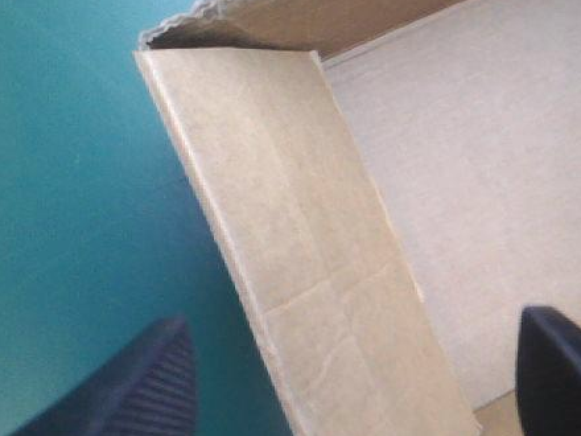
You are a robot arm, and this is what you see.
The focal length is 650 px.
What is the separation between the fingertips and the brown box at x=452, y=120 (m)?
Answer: ~0.208 m.
